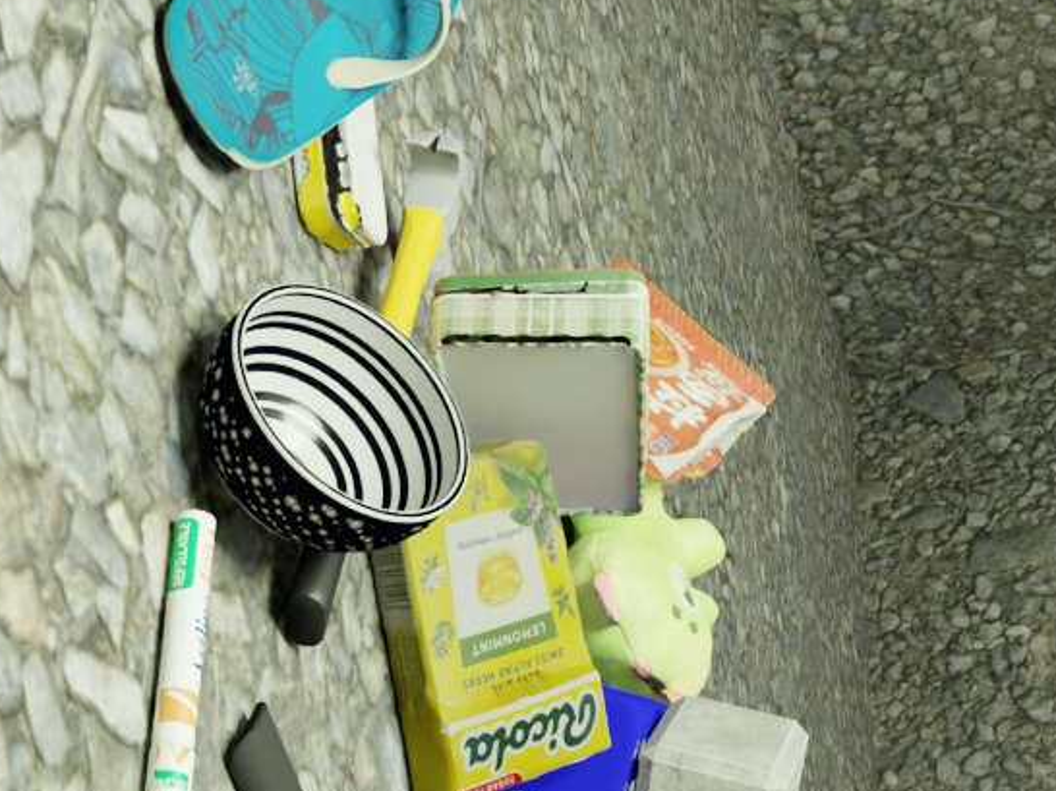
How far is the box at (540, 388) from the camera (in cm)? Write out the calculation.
Edges: (563, 271), (563, 512)
Real size across the line of sight ≈ 13.5 cm
Size in the image = 512 − 271 = 241 px
Focal length ≈ 1770 px
Distance = focal length × real size ÷ size in the image = 1770 × 13.5 ÷ 241 = 99.1 cm
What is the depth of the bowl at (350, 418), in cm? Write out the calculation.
Edges: (198, 425), (464, 426)
Real size across the line of sight ≈ 11.4 cm
Size in the image = √((464 − 198)² + (426 − 425)²) = 266 px
Distance = focal length × real size ÷ size in the image = 1770 × 11.4 ÷ 266 = 75.9 cm
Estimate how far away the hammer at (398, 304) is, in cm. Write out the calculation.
Edges: (443, 141), (300, 645)
Real size across the line of sight ≈ 26.1 cm
Size in the image = √((443 − 300)² + (645 − 141)²) = 524 px
Distance = focal length × real size ÷ size in the image = 1770 × 26.1 ÷ 524 = 88.2 cm
